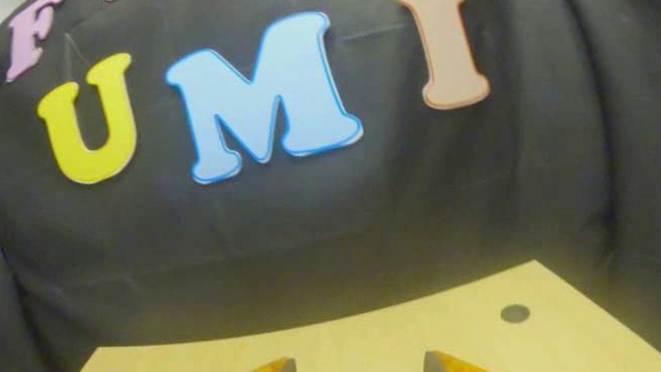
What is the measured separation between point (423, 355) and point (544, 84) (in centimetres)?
61.5

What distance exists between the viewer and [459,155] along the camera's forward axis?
601 mm

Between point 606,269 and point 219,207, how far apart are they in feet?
2.912

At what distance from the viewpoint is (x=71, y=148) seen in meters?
0.624

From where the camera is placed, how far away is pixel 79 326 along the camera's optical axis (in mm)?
719

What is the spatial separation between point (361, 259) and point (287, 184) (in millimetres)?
216

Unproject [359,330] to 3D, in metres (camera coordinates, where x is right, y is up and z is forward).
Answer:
(0.053, -0.298, 0.557)

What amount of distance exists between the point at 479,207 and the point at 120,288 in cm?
87.6

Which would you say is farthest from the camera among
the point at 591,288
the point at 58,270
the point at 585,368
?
the point at 58,270

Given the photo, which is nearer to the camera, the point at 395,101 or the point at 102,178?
the point at 395,101

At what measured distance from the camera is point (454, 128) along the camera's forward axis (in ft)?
1.923

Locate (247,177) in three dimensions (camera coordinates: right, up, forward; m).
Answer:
(-0.153, 0.021, 0.612)

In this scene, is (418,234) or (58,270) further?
(58,270)

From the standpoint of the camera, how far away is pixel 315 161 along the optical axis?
592 mm

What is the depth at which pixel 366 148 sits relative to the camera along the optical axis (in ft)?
1.902

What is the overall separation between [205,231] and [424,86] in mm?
525

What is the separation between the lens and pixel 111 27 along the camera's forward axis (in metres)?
0.560

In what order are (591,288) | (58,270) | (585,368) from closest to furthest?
(585,368) < (591,288) < (58,270)

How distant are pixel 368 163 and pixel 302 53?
0.253m

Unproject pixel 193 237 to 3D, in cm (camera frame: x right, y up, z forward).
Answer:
(-28.7, -11.3, 64.8)

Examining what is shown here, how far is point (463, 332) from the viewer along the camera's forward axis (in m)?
0.466

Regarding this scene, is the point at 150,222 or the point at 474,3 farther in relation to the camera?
the point at 150,222

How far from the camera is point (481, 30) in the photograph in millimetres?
546
